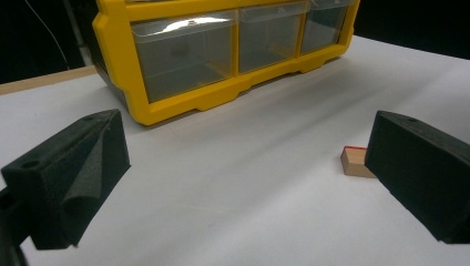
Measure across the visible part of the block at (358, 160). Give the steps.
True size ≈ 2.8 cm
Edge pixels: (358, 146), (358, 176)
Size in pixels = 176 - 146 = 30 px
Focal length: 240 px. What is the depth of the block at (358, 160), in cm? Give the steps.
Depth = focal length × true size / size in pixels = 240 × 2.8 / 30 = 22.4 cm
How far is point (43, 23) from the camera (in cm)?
126.9
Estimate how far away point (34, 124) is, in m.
0.27
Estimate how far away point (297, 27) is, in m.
0.35
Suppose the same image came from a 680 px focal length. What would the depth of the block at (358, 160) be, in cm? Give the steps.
Depth = focal length × true size / size in pixels = 680 × 2.8 / 30 = 63.5 cm
